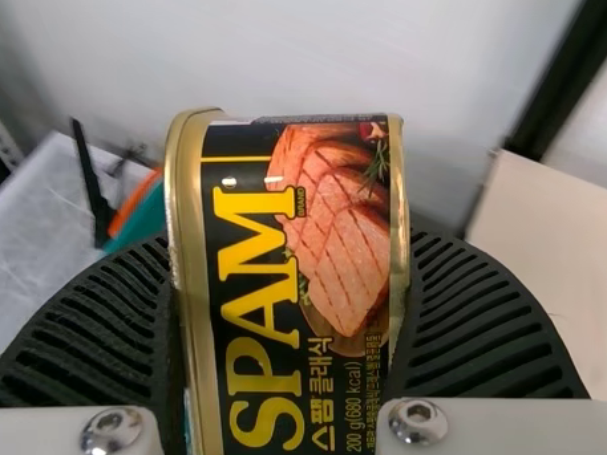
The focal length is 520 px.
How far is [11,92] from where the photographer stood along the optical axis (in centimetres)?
98.7

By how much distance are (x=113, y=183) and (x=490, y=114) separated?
60.4 centimetres

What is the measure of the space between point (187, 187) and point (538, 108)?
42.2cm

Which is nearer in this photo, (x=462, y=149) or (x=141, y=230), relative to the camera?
(x=141, y=230)

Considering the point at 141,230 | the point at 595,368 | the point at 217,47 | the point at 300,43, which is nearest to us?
the point at 595,368

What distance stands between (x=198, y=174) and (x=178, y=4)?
1.919ft

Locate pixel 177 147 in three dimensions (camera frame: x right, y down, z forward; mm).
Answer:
(-25, -16, 106)

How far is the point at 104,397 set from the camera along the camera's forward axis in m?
0.080

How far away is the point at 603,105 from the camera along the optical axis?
463 millimetres

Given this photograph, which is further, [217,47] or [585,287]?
[217,47]

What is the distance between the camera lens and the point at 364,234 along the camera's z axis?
0.103 m

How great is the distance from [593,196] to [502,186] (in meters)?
0.089

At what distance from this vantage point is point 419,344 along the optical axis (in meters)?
0.089

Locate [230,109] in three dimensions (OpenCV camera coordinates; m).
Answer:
(-0.101, -0.165, 0.730)

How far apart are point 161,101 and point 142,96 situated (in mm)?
33

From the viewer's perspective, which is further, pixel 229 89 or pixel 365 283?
pixel 229 89

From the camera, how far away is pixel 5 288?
2.406 ft

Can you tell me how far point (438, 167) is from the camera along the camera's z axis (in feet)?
2.089

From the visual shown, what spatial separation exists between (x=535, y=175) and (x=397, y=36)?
19.4 cm

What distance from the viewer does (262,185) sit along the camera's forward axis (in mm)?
104

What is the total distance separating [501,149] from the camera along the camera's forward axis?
0.507 meters

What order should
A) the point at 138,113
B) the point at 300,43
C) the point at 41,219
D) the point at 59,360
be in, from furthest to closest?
the point at 138,113
the point at 41,219
the point at 300,43
the point at 59,360

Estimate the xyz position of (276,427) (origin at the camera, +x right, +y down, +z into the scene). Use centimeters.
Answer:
(-0.6, 4.4, 11.3)
